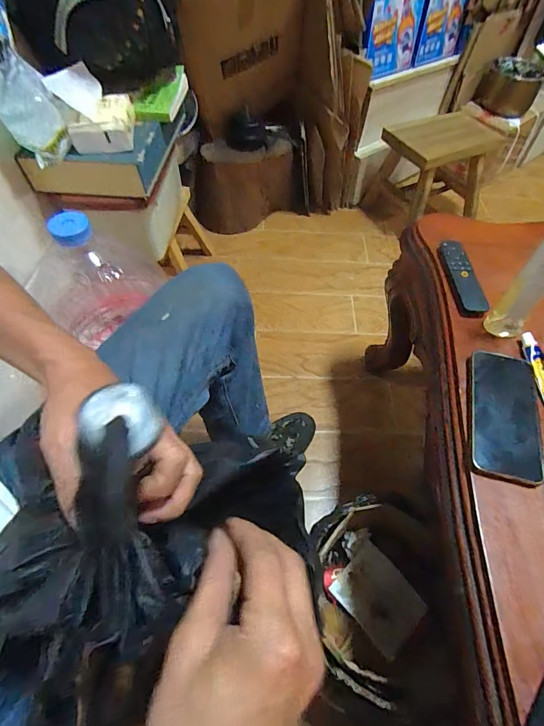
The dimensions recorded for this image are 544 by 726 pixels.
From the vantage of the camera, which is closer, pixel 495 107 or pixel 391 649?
pixel 391 649

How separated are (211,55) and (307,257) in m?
0.605

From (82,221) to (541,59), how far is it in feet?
5.629

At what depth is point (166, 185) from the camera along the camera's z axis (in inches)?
33.11

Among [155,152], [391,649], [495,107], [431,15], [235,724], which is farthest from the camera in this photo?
[495,107]

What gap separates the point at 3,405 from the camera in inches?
29.74

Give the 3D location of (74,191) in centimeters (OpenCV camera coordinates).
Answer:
(-37.0, -33.1, 76.4)

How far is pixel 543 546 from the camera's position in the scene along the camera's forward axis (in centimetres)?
35.5

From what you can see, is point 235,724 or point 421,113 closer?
point 235,724

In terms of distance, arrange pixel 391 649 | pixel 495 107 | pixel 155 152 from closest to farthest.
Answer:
pixel 391 649 < pixel 155 152 < pixel 495 107

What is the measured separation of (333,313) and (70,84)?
0.761m

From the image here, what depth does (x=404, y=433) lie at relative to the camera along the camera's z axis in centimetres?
86.8

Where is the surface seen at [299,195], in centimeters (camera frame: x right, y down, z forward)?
(10.4, -58.0, 128.9)

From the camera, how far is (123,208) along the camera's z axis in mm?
776

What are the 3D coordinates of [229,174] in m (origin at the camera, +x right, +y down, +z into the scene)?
(-0.121, -0.586, 1.178)

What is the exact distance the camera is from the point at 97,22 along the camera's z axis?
2.136ft

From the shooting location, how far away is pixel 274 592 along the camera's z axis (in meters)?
0.205

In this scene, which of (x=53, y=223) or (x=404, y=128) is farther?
(x=404, y=128)

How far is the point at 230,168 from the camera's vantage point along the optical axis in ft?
3.816

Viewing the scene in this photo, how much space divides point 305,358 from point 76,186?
616 mm

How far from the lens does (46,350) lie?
1.056 feet

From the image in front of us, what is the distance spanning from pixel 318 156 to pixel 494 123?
0.742 meters

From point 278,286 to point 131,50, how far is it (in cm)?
65.7
